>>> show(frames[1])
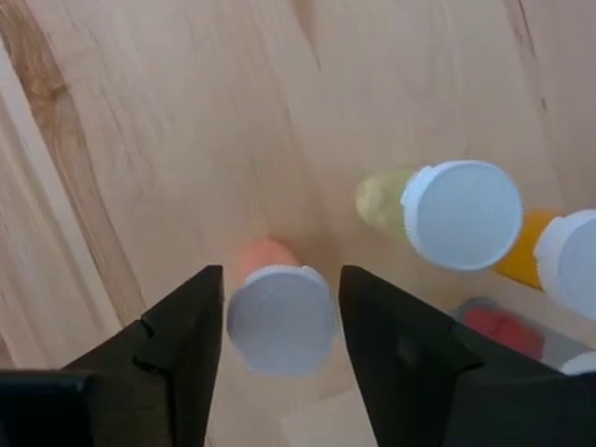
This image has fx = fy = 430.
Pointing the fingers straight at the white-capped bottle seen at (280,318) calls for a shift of 0.1 inches left and 0.1 inches down.
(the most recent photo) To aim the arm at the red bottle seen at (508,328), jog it 3.3 inches right and 1.4 inches down.
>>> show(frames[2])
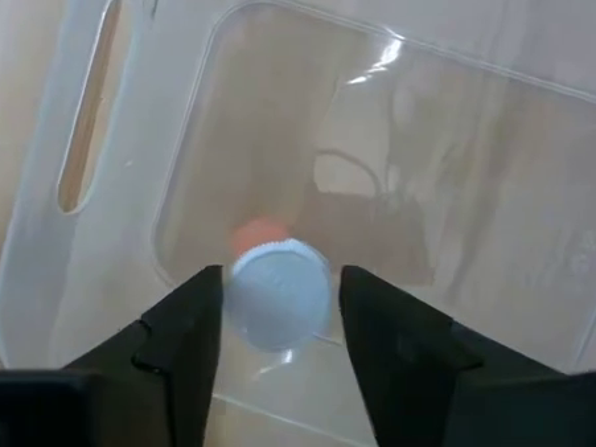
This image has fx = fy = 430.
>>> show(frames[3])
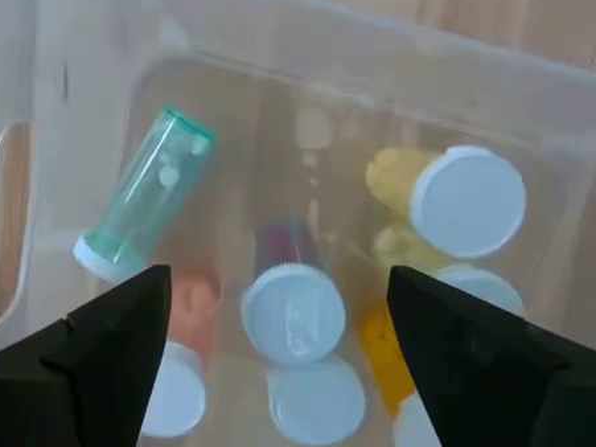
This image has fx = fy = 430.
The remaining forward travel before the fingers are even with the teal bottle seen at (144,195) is 2.0 inches.
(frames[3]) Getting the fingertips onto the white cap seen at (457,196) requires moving 1.6 inches right, 0.9 inches up and 0.1 inches forward.
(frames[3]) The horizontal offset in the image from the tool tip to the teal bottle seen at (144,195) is 1.9 inches left.
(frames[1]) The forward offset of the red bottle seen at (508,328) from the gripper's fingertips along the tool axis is 1.3 inches.
